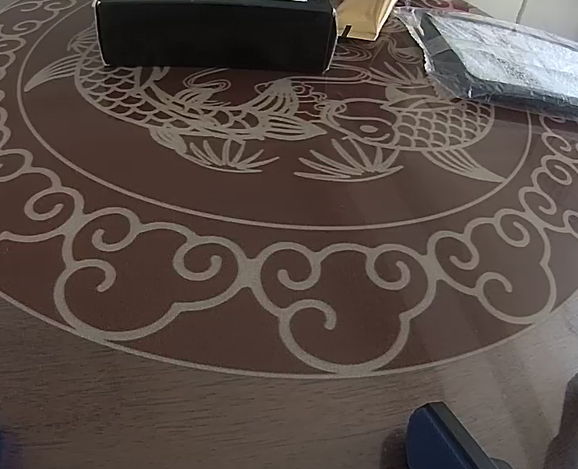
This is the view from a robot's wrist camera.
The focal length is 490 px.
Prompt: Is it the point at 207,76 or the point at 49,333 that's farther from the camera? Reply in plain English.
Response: The point at 207,76 is further away.

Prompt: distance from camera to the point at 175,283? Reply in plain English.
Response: About 5.5 inches.

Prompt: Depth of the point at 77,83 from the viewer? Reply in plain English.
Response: Approximately 7.8 inches.

